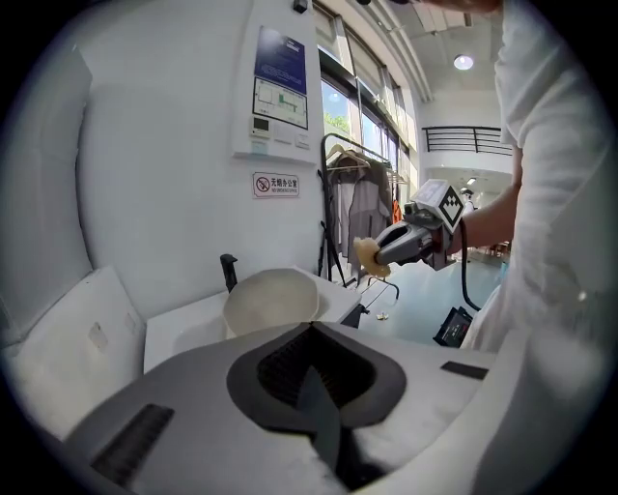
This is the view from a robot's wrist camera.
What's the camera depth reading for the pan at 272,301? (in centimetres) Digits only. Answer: 52.4
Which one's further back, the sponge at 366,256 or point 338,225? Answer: point 338,225
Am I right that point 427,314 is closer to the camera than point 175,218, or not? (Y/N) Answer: N.
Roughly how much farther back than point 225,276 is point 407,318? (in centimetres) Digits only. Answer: 74.1
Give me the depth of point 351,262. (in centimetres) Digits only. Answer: 103.0
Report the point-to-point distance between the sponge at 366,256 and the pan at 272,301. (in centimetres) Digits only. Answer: 41.5
